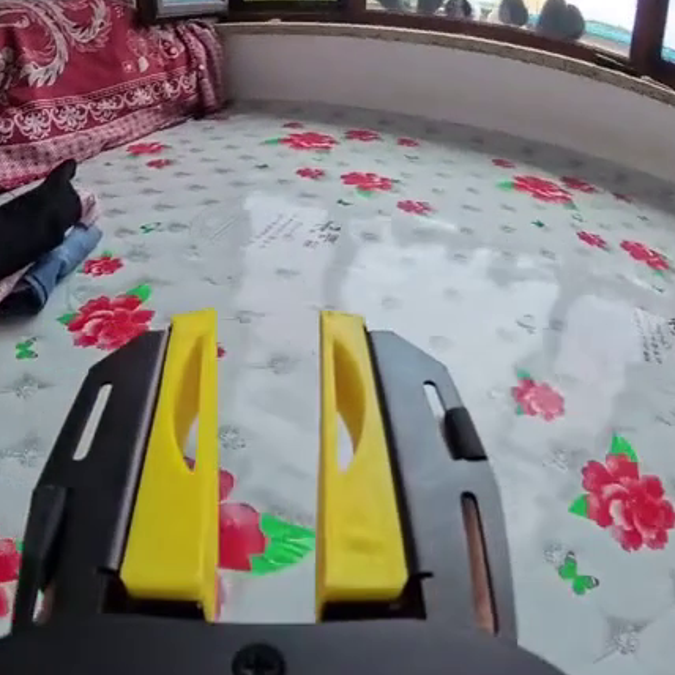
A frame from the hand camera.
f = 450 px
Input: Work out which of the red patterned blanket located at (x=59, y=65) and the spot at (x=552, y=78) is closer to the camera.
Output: The red patterned blanket located at (x=59, y=65) is nearer.
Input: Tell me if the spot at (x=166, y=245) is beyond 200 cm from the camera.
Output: No
